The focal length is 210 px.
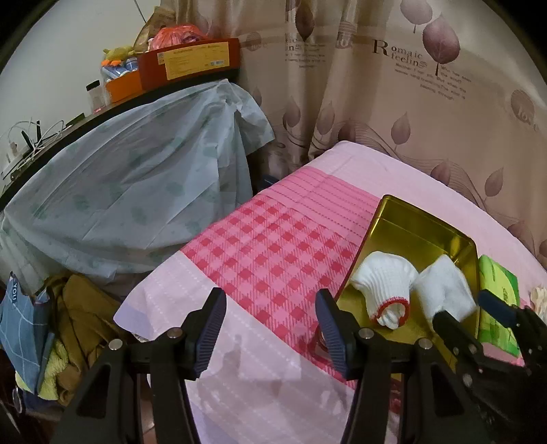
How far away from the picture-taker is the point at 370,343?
0.067m

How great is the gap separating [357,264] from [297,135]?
449 millimetres

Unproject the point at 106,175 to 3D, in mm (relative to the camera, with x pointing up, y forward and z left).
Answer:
(167, 438, 459)

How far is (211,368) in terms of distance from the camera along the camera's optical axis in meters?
0.170

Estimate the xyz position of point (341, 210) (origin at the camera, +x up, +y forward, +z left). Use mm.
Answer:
(39, 317, -113)

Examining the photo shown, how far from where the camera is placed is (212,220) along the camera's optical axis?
0.719m

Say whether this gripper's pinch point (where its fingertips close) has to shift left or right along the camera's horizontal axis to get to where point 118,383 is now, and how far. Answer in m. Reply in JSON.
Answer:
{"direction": "left", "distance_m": 0.050}

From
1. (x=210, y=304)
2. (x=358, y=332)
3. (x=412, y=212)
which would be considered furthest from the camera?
(x=412, y=212)

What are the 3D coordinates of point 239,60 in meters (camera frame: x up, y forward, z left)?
(0.628, 0.556, 0.108)

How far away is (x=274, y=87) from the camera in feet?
1.854

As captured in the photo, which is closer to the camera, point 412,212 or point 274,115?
point 412,212

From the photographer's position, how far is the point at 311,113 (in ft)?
1.613

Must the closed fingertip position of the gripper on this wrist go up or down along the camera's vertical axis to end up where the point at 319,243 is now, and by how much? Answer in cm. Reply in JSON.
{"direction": "up", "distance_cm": 2.3}

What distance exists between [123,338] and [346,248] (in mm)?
596

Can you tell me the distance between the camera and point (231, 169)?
727 mm

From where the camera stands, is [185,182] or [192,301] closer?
[192,301]

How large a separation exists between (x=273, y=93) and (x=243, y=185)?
1.270ft

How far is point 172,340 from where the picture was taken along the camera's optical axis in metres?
0.070

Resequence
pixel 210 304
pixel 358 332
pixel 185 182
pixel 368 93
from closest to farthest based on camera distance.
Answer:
pixel 358 332 < pixel 210 304 < pixel 368 93 < pixel 185 182

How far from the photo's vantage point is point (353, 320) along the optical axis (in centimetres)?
8.5

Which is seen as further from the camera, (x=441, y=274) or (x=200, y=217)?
(x=200, y=217)

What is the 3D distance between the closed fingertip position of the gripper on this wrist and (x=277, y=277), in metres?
0.110

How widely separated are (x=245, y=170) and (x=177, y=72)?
475 millimetres

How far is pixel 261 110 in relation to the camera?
2.195ft

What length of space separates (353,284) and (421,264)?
13.3 cm

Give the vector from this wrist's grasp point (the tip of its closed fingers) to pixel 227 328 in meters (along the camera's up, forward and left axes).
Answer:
(-0.063, 0.069, 0.043)

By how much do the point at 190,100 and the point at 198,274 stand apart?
0.562m
